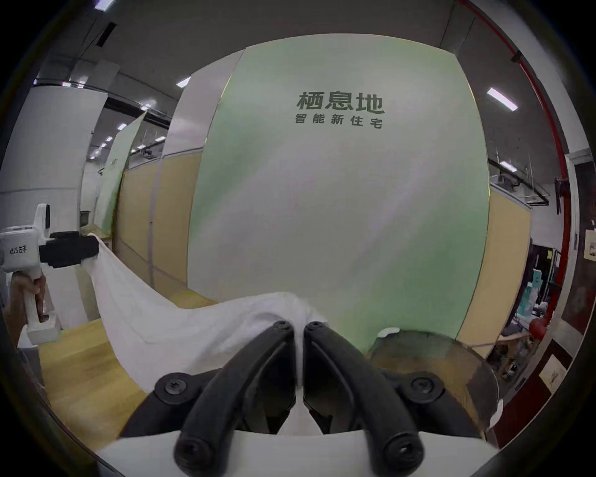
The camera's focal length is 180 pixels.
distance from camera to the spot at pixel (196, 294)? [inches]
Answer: 27.5 inches.
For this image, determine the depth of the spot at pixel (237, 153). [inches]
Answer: 24.5 inches.
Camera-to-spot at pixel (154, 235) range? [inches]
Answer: 32.4 inches.
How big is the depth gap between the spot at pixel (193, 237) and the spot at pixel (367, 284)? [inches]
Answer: 7.9 inches.
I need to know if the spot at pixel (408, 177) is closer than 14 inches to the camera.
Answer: No.
